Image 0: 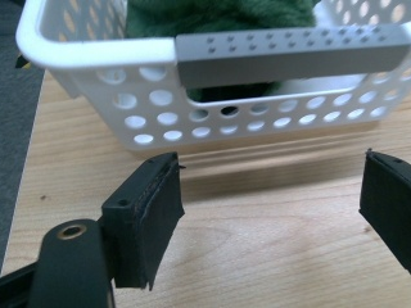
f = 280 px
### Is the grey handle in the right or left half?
right

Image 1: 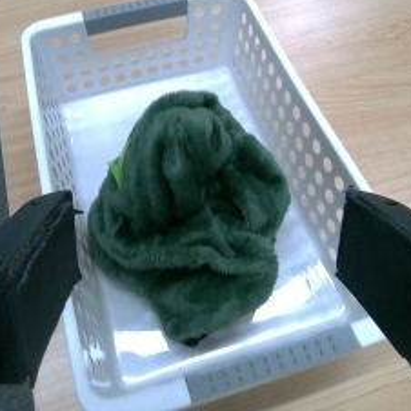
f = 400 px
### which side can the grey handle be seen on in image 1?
left

